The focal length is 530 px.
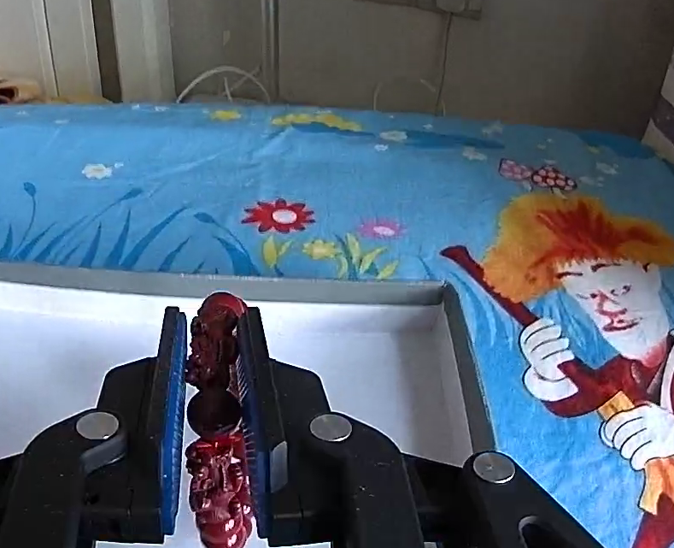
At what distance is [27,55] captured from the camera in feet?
2.275

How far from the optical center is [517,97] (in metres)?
0.679

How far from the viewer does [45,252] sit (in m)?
0.259

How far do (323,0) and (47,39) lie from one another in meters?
0.438

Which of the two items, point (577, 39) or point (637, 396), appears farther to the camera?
point (577, 39)

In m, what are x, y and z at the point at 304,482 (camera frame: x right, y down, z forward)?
(-0.004, 0.032, 0.076)

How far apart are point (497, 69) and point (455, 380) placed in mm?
573

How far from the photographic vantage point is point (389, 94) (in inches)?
27.80

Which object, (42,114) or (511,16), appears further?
(511,16)

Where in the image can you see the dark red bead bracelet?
[216, 431]

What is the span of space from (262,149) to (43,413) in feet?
0.758

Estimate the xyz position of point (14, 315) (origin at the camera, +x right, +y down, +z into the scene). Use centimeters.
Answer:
(-14.5, 2.3, 20.9)

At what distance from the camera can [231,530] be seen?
12.1cm

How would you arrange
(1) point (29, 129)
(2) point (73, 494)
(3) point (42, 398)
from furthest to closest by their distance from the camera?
1. (1) point (29, 129)
2. (3) point (42, 398)
3. (2) point (73, 494)

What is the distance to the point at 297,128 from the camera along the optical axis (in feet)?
1.216

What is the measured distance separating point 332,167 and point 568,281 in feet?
0.554

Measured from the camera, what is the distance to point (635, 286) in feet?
0.944

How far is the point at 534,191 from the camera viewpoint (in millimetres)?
349
